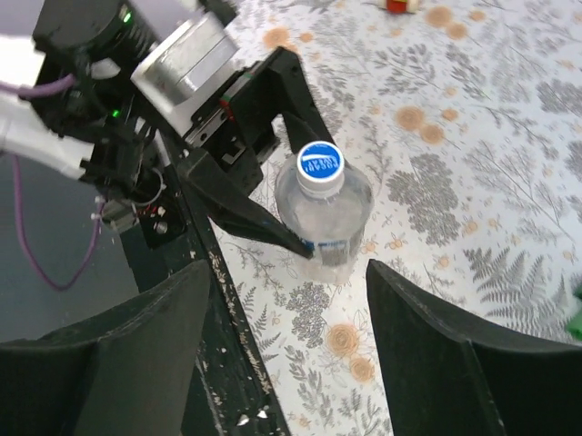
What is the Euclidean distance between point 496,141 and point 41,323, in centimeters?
about 74.6 centimeters
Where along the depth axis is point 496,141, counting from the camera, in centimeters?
about 47.9 centimeters
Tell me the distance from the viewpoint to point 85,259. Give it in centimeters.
about 58.9 centimeters
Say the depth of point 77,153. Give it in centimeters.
about 43.1 centimeters
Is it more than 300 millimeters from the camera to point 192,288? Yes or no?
no
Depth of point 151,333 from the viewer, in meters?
about 0.089 meters
